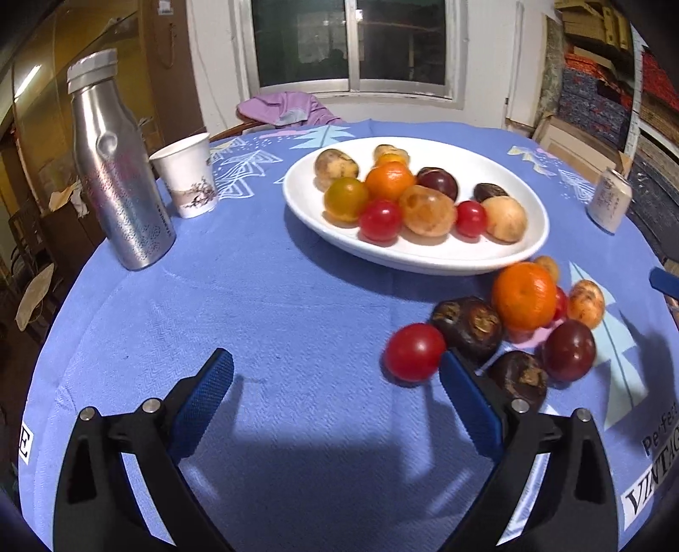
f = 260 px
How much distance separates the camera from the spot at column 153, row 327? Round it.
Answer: Approximately 0.16 m.
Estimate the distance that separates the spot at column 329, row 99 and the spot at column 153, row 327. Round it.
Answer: Approximately 1.33 m.
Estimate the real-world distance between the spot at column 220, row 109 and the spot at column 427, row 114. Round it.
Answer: Approximately 1.08 m.
